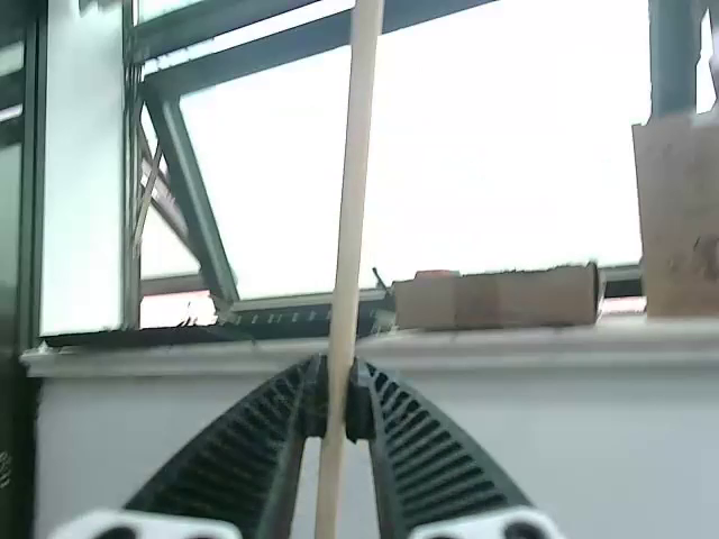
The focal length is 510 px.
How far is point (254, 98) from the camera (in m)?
0.877
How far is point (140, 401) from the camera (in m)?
0.612
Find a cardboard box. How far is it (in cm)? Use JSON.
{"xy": [560, 297], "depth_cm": 43.1}
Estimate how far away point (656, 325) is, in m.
0.412
